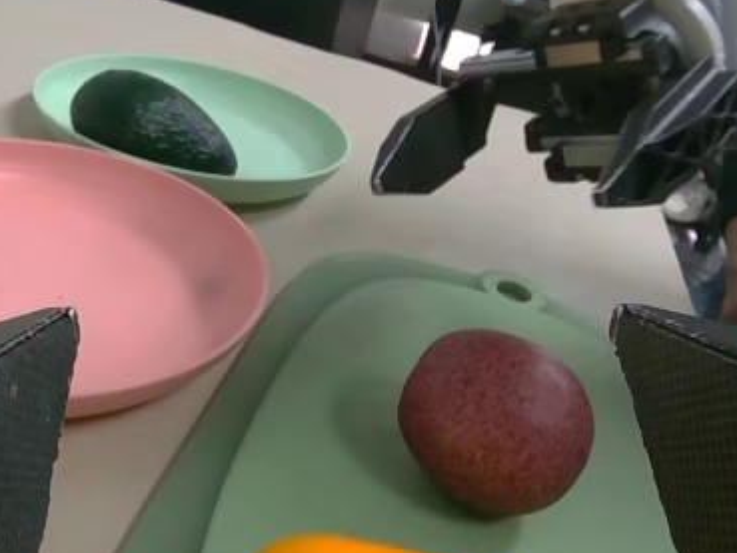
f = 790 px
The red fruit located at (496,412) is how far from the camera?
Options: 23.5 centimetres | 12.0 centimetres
23.5 centimetres
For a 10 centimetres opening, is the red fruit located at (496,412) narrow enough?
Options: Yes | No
Yes
